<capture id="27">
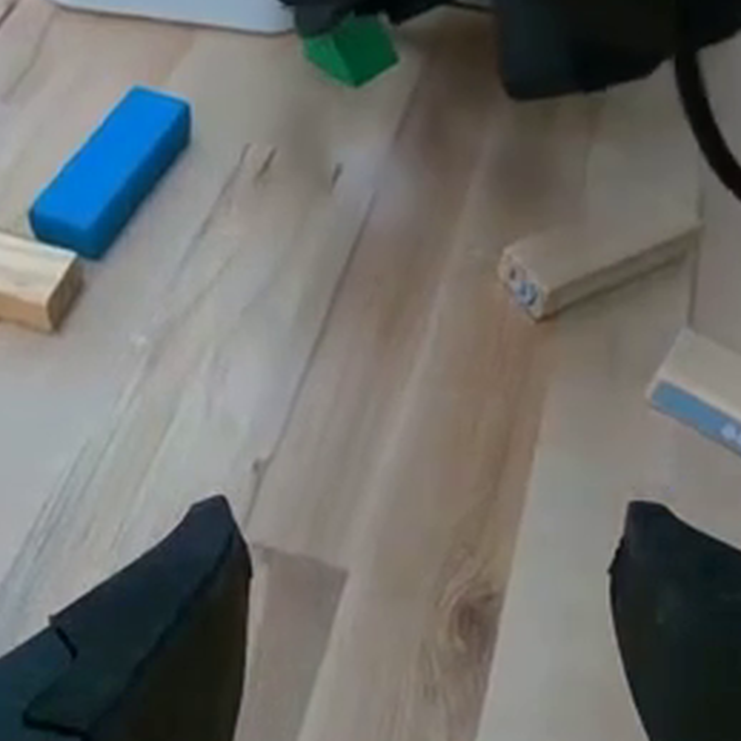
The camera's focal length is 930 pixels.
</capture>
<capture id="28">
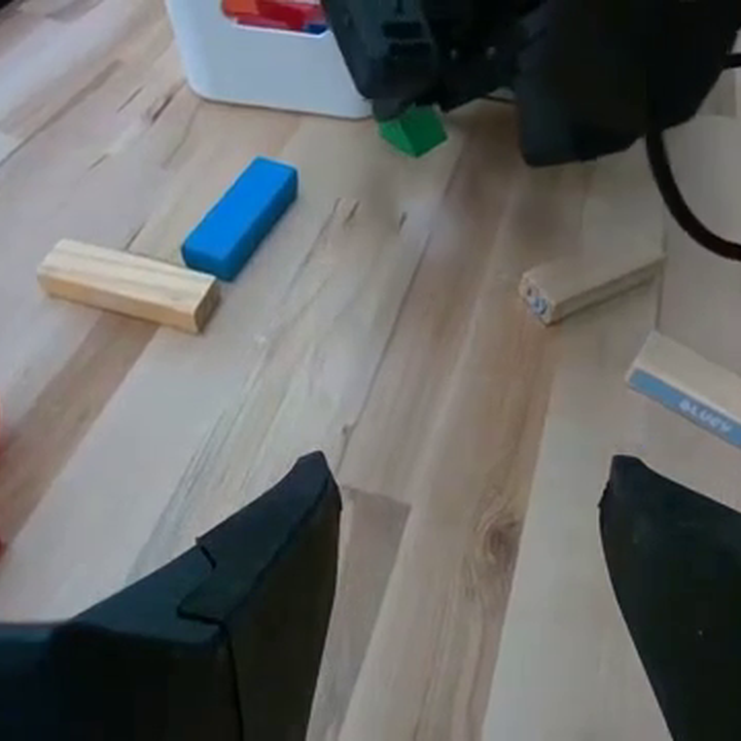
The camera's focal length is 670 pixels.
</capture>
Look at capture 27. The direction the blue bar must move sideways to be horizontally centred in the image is right.
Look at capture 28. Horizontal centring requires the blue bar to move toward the right.
